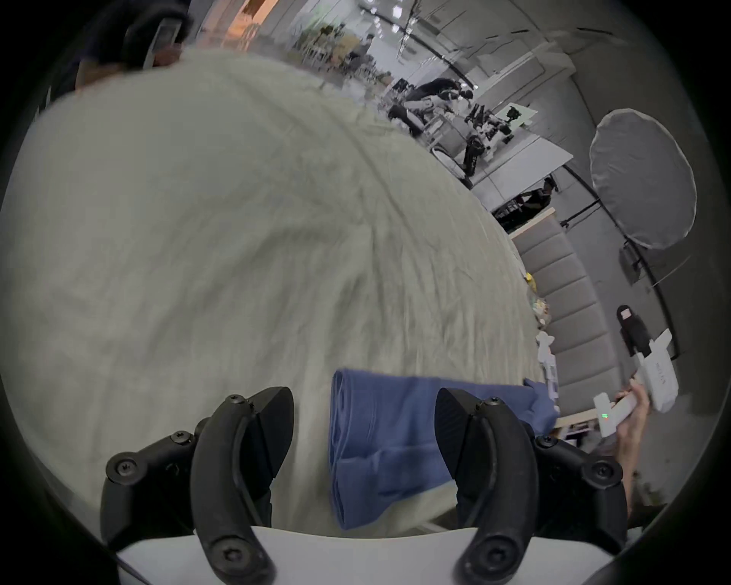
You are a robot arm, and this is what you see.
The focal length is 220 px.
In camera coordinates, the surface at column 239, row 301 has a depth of 13 centimeters.
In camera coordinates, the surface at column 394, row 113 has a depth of 280 centimeters.
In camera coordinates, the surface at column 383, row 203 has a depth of 31 centimeters.
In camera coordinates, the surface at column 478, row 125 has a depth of 179 centimeters.
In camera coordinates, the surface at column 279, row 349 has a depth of 13 centimeters.
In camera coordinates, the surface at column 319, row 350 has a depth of 15 centimeters.
